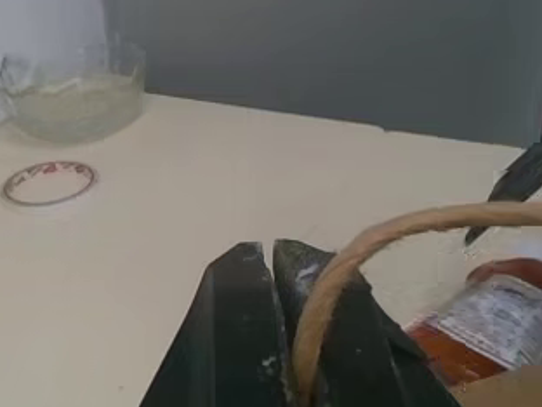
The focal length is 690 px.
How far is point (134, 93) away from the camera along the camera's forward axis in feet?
2.272

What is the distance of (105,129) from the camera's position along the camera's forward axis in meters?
0.662

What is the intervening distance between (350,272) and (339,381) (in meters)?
0.014

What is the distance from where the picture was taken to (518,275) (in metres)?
0.364

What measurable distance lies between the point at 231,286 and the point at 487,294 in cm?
29.2

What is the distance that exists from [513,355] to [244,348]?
26.5cm

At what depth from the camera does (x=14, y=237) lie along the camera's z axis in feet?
1.659

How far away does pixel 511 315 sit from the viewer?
32.7cm

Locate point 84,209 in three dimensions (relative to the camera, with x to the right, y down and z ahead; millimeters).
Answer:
(-149, 5, 539)

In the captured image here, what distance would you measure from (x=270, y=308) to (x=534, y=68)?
0.743m

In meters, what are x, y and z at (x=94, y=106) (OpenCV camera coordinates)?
(-0.170, -0.093, 0.650)

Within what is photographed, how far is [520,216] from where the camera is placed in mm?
80

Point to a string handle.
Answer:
[480, 216]

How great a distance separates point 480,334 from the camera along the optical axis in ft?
1.030

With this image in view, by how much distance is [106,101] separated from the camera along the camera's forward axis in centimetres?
65.8
